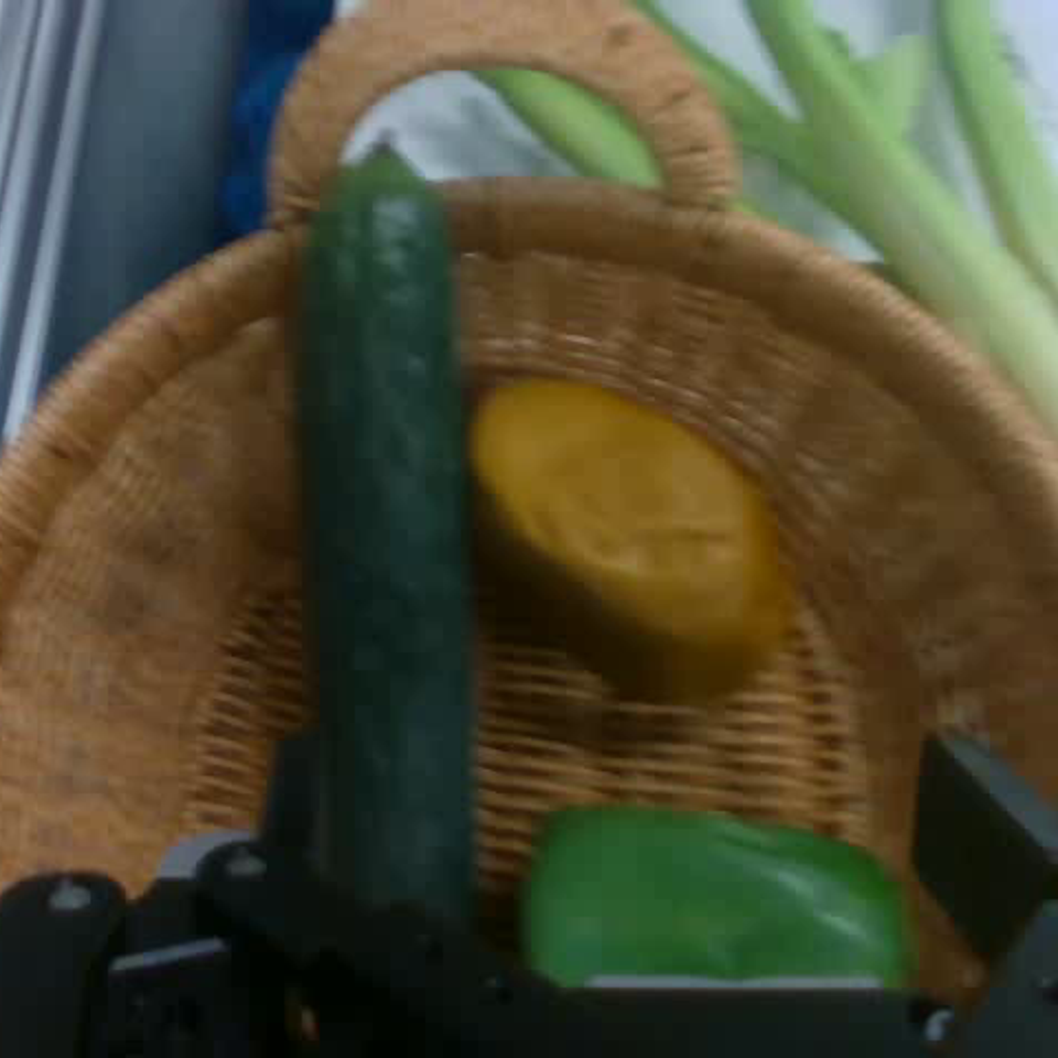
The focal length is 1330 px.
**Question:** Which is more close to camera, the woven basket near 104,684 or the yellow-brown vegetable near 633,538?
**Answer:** the yellow-brown vegetable

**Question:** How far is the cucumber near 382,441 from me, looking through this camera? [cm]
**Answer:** 29.4 cm

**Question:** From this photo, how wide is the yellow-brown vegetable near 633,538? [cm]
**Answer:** 5.6 cm

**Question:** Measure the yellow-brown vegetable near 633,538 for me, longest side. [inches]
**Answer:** 3.5 in

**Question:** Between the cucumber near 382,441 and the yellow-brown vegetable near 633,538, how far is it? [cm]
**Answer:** 6.1 cm

